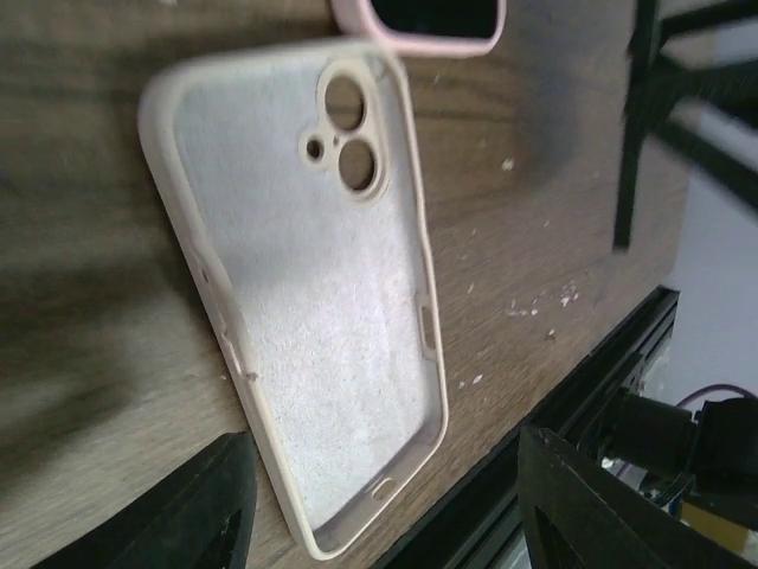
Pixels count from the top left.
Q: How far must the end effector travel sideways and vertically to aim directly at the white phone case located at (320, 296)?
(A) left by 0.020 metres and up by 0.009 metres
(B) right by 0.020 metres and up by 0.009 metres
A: A
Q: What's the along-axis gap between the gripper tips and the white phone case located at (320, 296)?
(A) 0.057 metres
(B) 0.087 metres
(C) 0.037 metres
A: A
